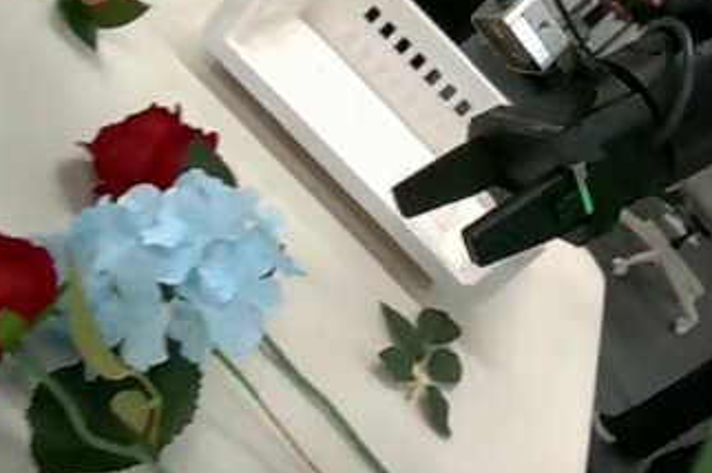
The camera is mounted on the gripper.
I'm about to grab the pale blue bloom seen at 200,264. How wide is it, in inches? The width of the pale blue bloom seen at 200,264 is 4.6 in.
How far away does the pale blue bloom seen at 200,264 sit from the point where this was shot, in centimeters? The pale blue bloom seen at 200,264 appears at a camera distance of 47.0 cm.
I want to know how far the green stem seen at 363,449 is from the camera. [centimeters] The depth of the green stem seen at 363,449 is 61.4 cm.
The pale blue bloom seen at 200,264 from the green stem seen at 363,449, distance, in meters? Measured in 3D, the distance from the pale blue bloom seen at 200,264 to the green stem seen at 363,449 is 0.222 m.
